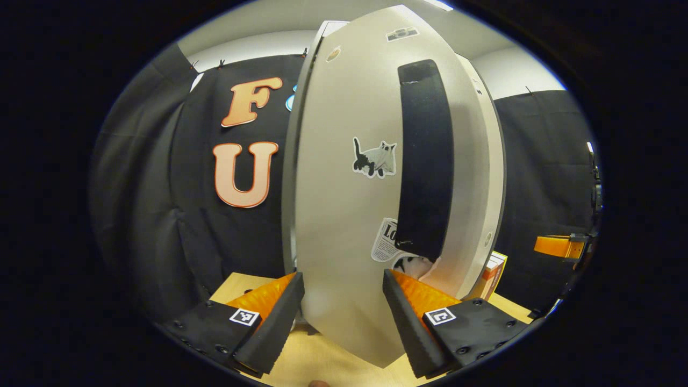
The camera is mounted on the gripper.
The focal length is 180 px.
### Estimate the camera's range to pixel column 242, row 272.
About 25.2 inches.

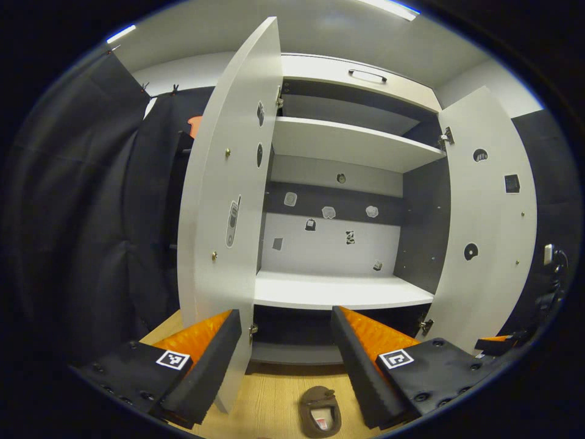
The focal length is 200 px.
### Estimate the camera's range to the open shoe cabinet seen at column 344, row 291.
About 18.9 inches.

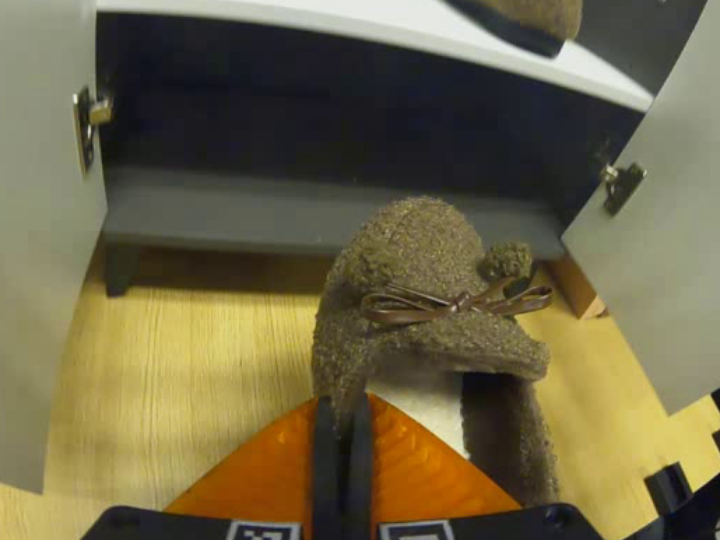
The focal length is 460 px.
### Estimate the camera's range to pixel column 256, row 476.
About 3.8 inches.

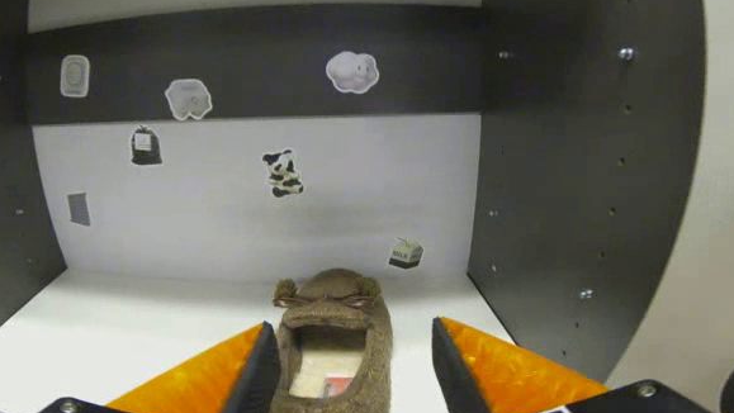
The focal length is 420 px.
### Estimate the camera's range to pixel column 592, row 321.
About 8.5 inches.

